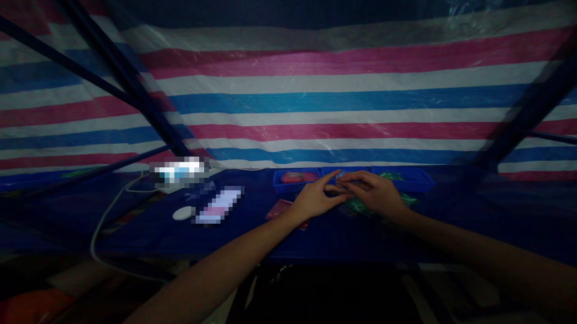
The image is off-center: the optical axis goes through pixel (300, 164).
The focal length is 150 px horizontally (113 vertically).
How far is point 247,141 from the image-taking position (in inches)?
22.52

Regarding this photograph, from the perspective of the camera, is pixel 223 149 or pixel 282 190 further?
pixel 223 149

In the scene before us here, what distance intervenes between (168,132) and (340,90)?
639mm

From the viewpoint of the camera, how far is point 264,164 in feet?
2.12

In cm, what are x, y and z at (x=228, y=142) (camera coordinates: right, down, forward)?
(-29.6, -11.8, 60.0)

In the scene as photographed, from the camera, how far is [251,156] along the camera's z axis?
63.6 cm

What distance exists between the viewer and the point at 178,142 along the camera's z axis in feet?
1.88

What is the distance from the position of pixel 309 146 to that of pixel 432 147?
452 mm

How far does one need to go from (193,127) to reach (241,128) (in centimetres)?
22.0

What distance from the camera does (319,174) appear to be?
0.47 m

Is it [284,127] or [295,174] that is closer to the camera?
[295,174]

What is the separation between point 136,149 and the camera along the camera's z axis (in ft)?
2.02

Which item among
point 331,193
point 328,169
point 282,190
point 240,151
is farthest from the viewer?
point 240,151

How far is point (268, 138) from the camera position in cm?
54.7

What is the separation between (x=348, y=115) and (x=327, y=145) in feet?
0.51

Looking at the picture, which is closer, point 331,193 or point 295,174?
point 331,193

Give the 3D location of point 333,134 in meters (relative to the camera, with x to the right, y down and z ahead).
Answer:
(0.124, -0.148, 0.556)

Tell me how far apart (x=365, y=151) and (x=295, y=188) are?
1.158 feet

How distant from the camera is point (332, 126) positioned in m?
0.53

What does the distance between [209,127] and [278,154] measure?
0.29 m

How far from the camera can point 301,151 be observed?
1.935ft

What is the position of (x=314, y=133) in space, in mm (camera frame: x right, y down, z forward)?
(51, -150, 551)

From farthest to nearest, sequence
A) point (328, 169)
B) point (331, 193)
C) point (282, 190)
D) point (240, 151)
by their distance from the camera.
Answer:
point (240, 151), point (328, 169), point (282, 190), point (331, 193)
